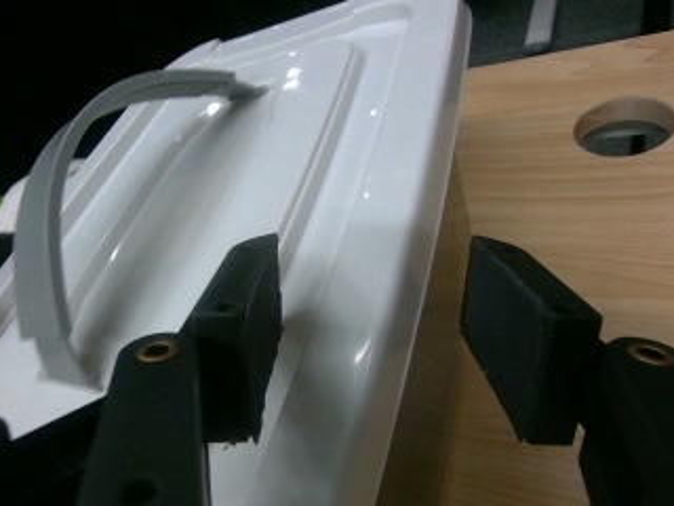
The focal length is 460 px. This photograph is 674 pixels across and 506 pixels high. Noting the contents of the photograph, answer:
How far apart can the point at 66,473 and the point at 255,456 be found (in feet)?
0.109

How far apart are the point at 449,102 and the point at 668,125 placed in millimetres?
174

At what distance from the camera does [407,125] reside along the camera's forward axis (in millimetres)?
146

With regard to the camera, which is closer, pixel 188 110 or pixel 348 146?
pixel 348 146

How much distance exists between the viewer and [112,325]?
6.01 inches

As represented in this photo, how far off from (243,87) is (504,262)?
160 mm

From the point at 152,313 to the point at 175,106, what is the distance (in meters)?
0.126

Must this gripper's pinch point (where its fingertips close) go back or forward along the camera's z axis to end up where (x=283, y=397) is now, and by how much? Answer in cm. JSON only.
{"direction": "back", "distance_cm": 2.1}

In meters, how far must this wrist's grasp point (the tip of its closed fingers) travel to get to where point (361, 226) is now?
0.015

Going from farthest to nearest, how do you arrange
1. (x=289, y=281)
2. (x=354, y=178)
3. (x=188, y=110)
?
(x=188, y=110) > (x=354, y=178) > (x=289, y=281)

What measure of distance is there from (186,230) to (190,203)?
0.014 meters

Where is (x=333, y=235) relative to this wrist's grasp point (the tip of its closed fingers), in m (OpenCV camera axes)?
(-0.007, -0.011, 0.011)

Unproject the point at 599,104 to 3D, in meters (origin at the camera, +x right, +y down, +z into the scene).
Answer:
(0.159, -0.090, 0.279)

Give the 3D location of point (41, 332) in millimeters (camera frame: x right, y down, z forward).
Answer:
(-78, 21, 119)

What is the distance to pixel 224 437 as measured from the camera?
76 mm

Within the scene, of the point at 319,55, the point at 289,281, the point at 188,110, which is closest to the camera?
the point at 289,281

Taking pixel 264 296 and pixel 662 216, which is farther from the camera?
pixel 662 216

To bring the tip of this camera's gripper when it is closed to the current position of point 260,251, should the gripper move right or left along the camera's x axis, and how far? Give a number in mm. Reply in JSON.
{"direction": "left", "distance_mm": 22}

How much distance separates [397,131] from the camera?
146 millimetres

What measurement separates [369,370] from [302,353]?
15 millimetres

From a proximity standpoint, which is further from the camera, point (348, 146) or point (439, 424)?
point (439, 424)

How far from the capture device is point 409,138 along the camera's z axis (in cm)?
13.9

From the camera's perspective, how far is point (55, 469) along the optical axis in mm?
62

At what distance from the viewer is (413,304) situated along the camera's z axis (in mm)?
102

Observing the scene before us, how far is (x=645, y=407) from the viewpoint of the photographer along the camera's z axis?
0.193ft

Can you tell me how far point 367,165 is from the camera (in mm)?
143

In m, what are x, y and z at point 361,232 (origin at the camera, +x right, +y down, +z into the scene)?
(0.006, -0.005, 0.117)
